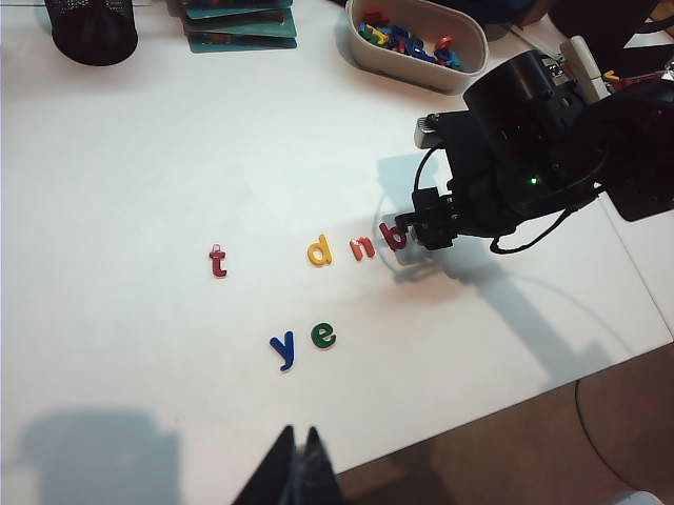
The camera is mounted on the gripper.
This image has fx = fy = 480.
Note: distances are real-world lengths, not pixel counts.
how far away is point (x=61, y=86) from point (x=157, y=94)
My estimate is 9.1 centimetres.
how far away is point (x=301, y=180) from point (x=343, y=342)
My estimate is 18.5 centimetres.
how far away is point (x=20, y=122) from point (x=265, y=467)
My estimate is 51.1 centimetres.
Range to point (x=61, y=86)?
It's roughly 49.1 centimetres from the lens.
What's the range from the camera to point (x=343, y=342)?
46.5 centimetres from the camera.
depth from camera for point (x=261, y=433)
The camera is 41.1 centimetres from point (x=261, y=433).
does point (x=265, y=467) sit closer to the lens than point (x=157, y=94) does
yes
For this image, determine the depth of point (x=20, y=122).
It's 46.3 centimetres away.
